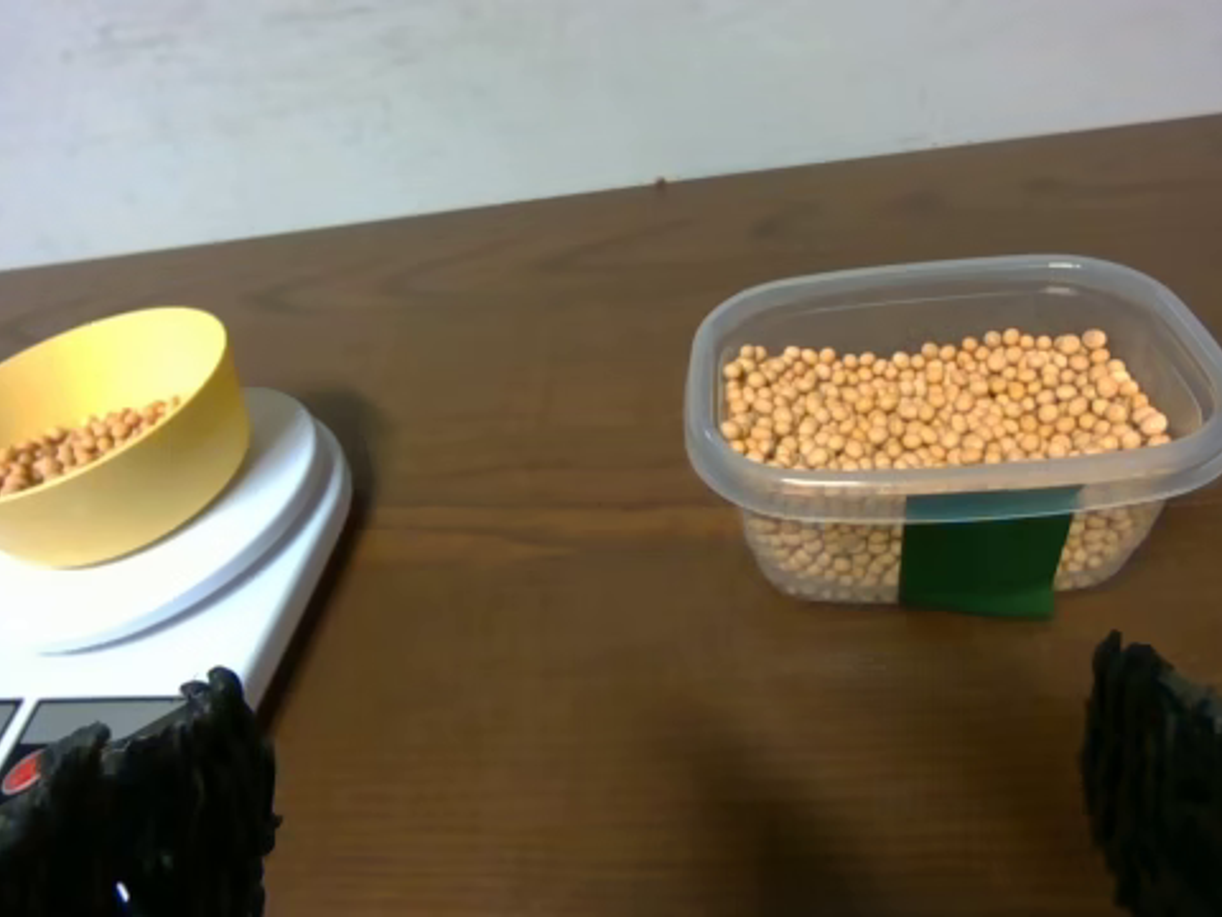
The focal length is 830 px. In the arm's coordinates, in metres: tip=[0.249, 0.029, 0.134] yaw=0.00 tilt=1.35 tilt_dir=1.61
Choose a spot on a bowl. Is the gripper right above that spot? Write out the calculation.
Bowl: pixel (90, 497)
Spot straight below the gripper: below the image
Error right in the image ≈ -0.198 m
Error up in the image ≈ 0.150 m
Image right, in the arm's axes = (cos(yaw), sin(yaw)) = (cos(0.00), sin(0.00)) = (1.000, 0.000)
Image up, in the arm's axes = (-sin(yaw), cos(yaw)) = (0.000, 1.000)
Move = error right × image right + error up × image up = -0.198 × (1.000, 0.000) + 0.150 × (0.000, 1.000) = (-0.198, 0.150) m
New position = tip + move = (0.249, 0.029) + (-0.198, 0.150) = (0.051, 0.179) m
Distance to move = √((-0.198)² + 0.150²) = 0.248 m
Lined up (within 0.02 m)? 0.248 ≥ 0.02, so no
